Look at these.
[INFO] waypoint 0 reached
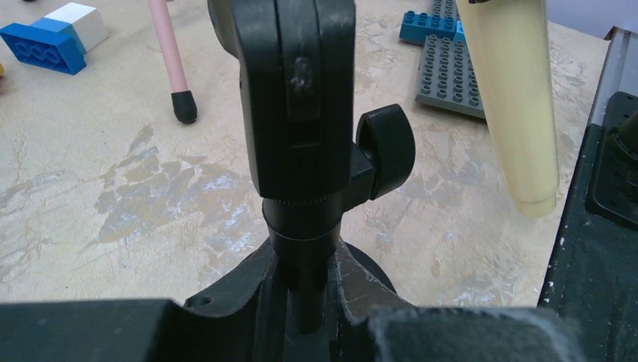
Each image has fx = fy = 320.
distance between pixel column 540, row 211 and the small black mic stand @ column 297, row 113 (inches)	8.5
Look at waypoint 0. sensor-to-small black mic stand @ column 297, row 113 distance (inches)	2.3
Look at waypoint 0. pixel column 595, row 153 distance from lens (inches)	12.3
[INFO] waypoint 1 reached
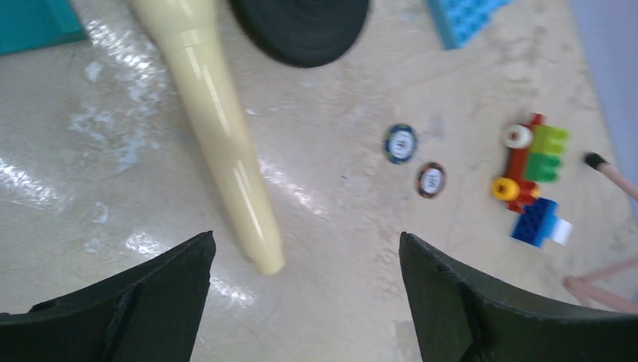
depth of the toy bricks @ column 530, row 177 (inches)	14.7
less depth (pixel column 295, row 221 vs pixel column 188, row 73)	pixel column 188, row 73
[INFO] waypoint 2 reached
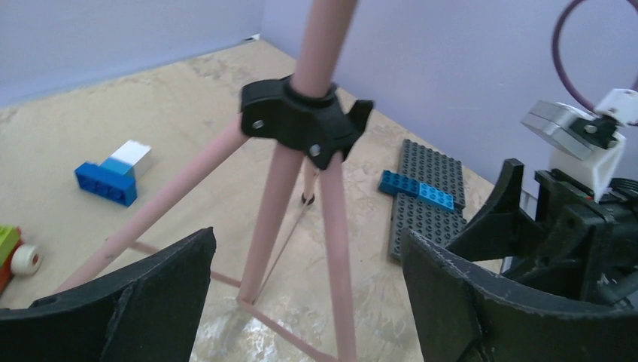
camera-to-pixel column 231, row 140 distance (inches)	6.7
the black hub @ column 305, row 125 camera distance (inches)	6.4
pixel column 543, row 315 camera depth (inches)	2.1
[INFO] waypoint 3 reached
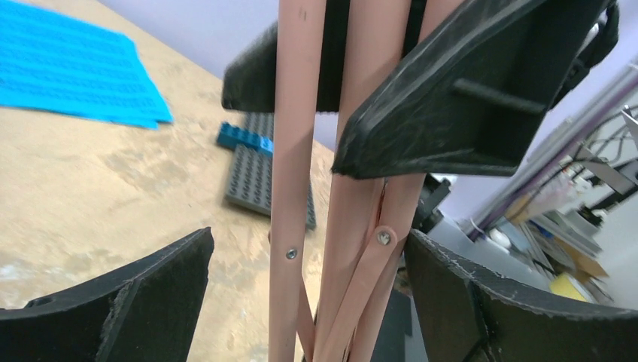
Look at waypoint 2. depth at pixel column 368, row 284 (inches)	16.7
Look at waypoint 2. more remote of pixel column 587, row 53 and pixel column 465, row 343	pixel column 587, row 53
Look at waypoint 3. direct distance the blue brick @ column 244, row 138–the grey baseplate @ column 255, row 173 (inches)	2.9
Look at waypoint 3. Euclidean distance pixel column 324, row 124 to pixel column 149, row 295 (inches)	25.2
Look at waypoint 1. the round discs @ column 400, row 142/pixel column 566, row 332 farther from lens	round discs @ column 400, row 142
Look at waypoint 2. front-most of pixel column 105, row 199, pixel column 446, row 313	pixel column 446, row 313
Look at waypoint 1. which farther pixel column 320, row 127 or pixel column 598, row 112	pixel column 598, row 112
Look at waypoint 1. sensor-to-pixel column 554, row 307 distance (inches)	2.6
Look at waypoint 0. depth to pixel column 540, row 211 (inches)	8.3
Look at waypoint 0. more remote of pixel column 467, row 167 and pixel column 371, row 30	pixel column 371, row 30
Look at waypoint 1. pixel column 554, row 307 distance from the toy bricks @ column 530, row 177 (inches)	14.4
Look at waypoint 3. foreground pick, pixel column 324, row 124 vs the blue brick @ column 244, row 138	blue brick @ column 244, row 138
